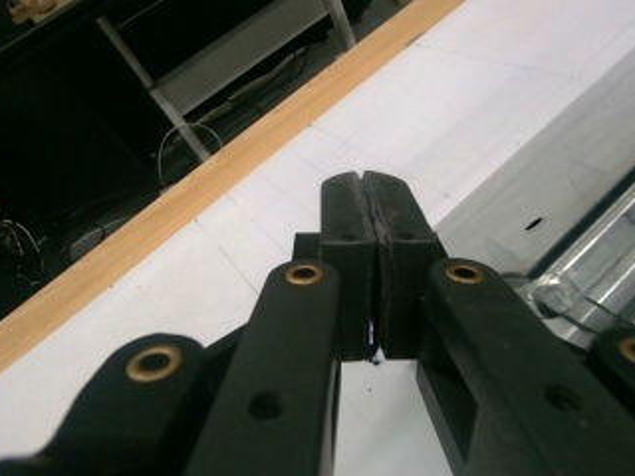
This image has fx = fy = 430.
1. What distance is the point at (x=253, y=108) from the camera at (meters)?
Its depth is about 1.868 m.
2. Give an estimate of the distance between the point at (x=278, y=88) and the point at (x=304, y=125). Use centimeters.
It's about 161.0 cm.
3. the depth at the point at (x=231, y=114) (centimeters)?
It's about 190.8 cm away.
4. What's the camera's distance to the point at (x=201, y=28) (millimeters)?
I'd estimate 1459 mm.
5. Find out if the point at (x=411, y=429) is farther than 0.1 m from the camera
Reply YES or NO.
YES.
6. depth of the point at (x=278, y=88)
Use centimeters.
Maybe 190.0 cm.
